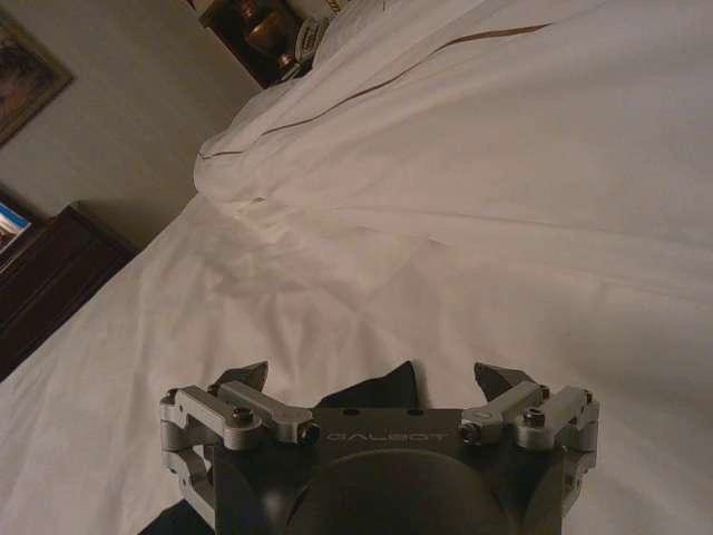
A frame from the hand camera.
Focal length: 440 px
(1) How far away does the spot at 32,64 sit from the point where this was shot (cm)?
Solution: 266.7 cm
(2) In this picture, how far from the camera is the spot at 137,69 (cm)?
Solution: 292.2 cm
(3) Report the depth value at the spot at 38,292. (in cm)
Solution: 252.6 cm
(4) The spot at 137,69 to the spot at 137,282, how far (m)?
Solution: 2.477 m
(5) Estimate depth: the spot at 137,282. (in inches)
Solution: 42.9 in
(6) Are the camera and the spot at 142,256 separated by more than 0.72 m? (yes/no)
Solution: yes
